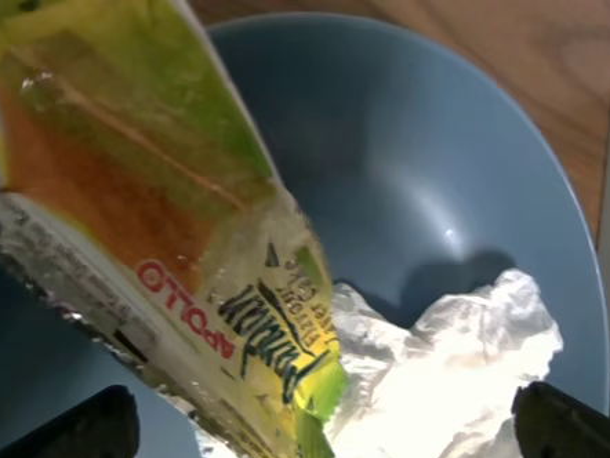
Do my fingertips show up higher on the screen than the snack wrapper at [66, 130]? No
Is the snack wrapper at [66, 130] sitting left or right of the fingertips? Left
